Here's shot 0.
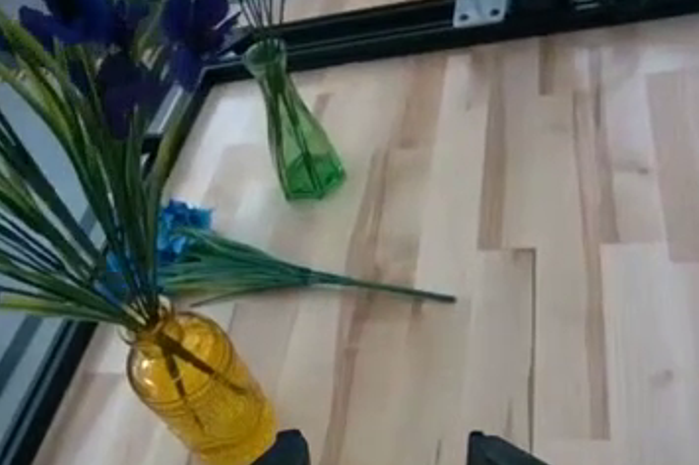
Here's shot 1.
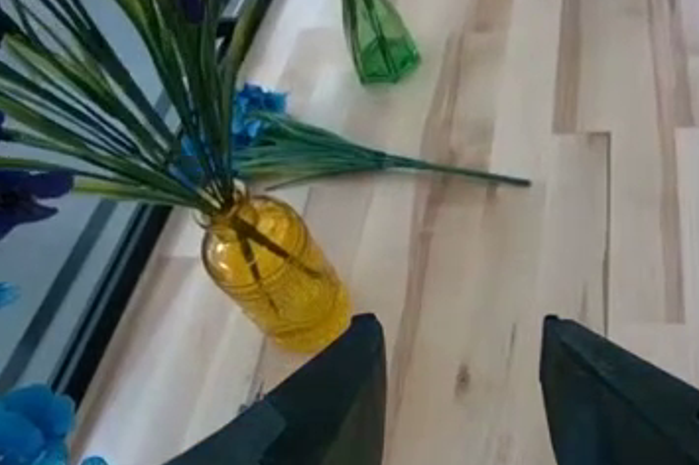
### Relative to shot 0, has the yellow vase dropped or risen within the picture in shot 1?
risen

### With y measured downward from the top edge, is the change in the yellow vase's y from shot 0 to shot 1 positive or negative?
negative

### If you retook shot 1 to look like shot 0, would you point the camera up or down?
up

